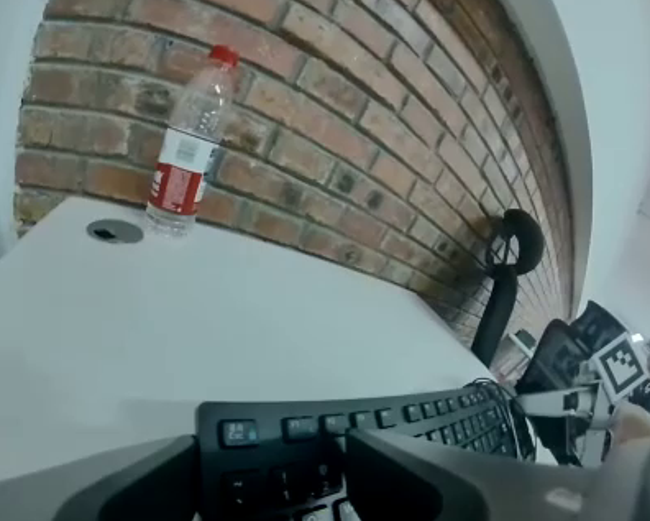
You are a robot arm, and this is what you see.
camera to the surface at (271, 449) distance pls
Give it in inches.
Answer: 3.3 in.
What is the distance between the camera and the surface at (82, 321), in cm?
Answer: 11.6 cm.
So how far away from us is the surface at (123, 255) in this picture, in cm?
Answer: 20.0 cm.
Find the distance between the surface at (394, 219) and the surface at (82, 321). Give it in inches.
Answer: 21.6 in.
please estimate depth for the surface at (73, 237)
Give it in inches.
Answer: 7.0 in.
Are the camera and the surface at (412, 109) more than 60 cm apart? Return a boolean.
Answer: False
